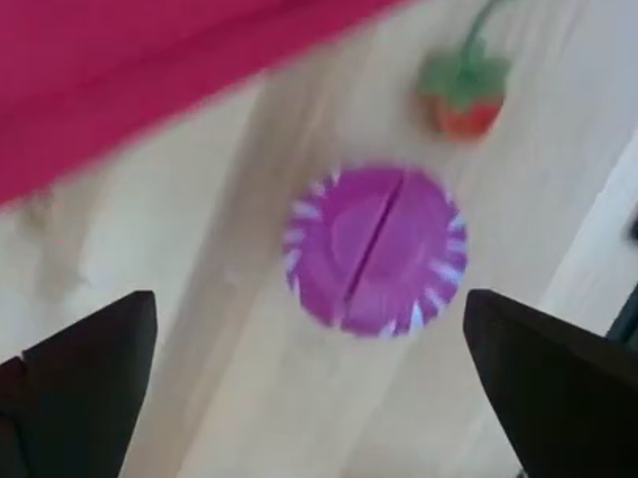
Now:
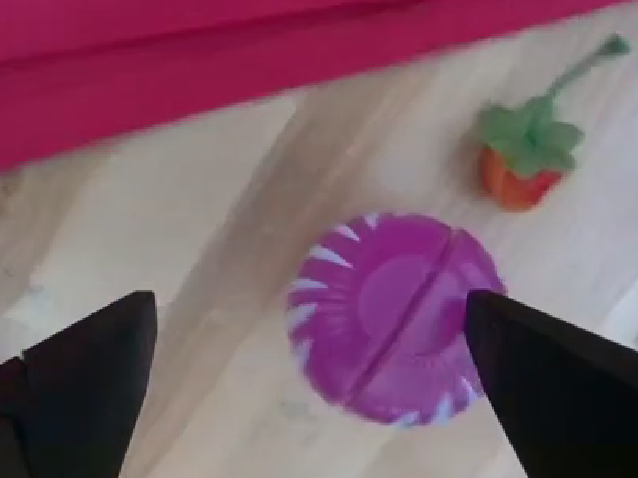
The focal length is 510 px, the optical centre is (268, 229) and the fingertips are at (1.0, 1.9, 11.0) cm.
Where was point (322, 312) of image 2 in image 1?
[305, 255]
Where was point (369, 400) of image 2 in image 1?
[356, 321]
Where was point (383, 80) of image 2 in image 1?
[331, 48]
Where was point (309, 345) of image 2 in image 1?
[299, 284]
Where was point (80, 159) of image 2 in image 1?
[97, 167]
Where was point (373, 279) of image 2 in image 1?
[340, 222]
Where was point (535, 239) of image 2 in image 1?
[497, 161]
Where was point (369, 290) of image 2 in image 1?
[338, 231]
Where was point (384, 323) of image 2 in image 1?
[354, 255]
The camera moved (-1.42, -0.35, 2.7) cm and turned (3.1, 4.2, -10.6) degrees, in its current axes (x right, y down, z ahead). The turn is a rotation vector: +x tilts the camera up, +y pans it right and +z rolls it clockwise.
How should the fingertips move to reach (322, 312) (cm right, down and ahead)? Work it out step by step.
Same point in image 1: (305, 255)
Lens distortion: small
Corrected for the turn = (305, 255) rotated by (-3.1, -4.2, 10.6) degrees = (260, 285)
Shift in x = 260 − 322 = -62 px
Pixels from centre = 260 − 268 = -8 px
Depth = (focal length × move right − pixels from centre × move ahead) ÷ shift = (510 × (-1.42) − (-8) × 2.7) ÷ (-62) = (-724.2 − (-21.6)) ÷ (-62) = -702.6 ÷ (-62) = 11.3 cm
Right of the camera = (x − centre x) × depth ÷ focal length = (322 − 268) × 11.3 ÷ 510 = 1.2 cm
Down from the camera = (y − centre y) × depth ÷ focal length = (312 − 229) × 11.3 ÷ 510 = 1.8 cm
From the fingertips = (right, down, depth) − fingertips = (1.2, 1.8, 11.3) − (1.0, 1.9, 11.0) = (0.2, -0.1, 0.3) cm
Would closing now pinch that exact spot? yes
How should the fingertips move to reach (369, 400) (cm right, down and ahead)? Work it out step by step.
Same point in image 1: (356, 321)
Lens distortion: small
Corrected for the turn = (356, 321) rotated by (-3.1, -4.2, 10.6) degrees = (298, 360)
Shift in x = 298 − 369 = -71 px
Pixels from centre = 298 − 268 = 30 px
Depth = (focal length × move right − pixels from centre × move ahead) ÷ shift = (510 × (-1.42) − 30 × 2.7) ÷ (-71) = (-724.2 − 81) ÷ (-71) = -805.2 ÷ (-71) = 11.3 cm
Right of the camera = (x − centre x) × depth ÷ focal length = (369 − 268) × 11.3 ÷ 510 = 2.2 cm
Down from the camera = (y − centre y) × depth ÷ focal length = (400 − 229) × 11.3 ÷ 510 = 3.8 cm
From the fingertips = (right, down, depth) − fingertips = (2.2, 3.8, 11.3) − (1.0, 1.9, 11.0) = (1.2, 1.9, 0.3) cm
Would closing now pinch that exact spot? no
